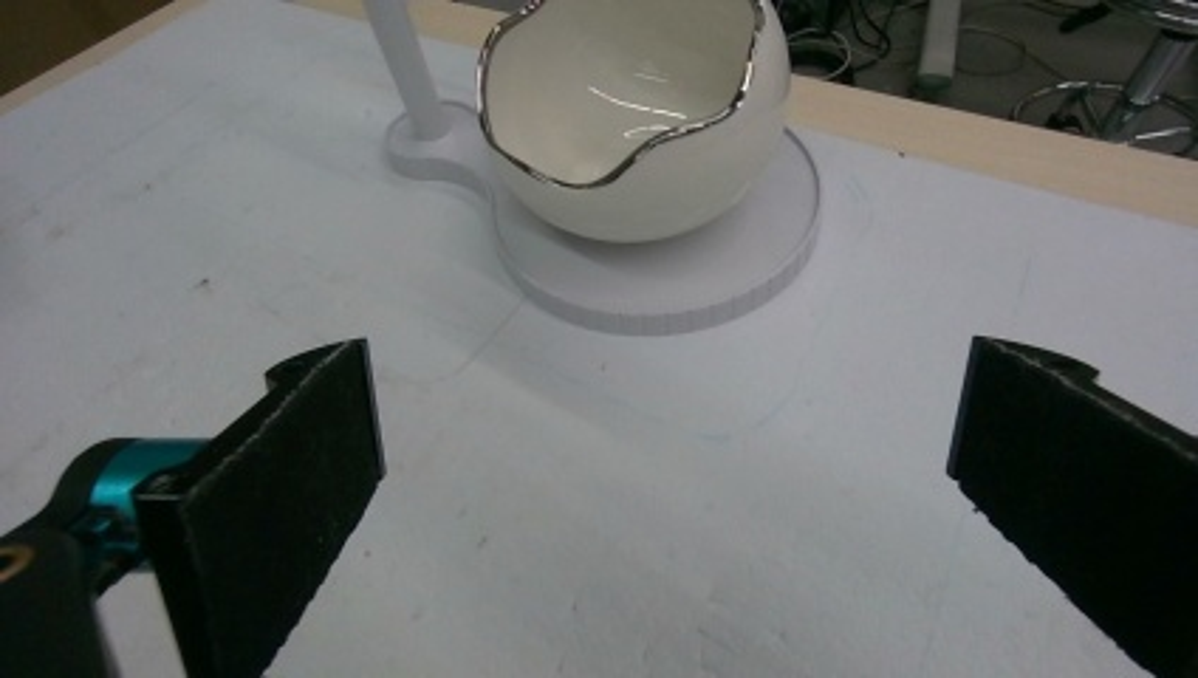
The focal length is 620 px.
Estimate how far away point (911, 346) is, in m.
0.259
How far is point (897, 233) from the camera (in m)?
0.295
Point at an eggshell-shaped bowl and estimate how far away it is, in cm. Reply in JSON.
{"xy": [634, 88], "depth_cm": 30.7}
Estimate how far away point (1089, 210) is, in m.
0.291
